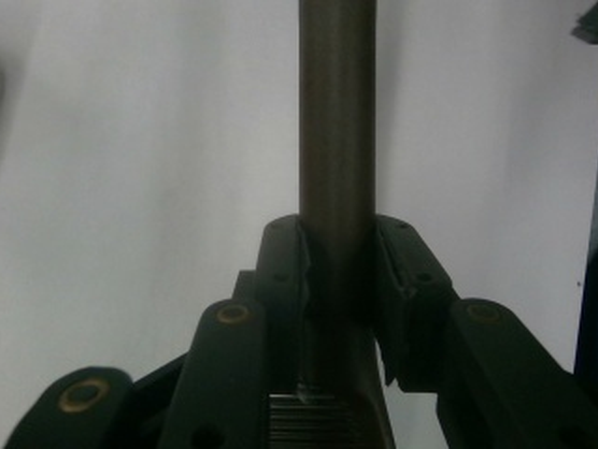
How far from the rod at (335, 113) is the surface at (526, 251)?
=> approximately 15 centimeters
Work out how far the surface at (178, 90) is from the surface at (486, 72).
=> approximately 15 centimeters
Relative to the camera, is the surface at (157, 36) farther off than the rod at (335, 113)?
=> yes
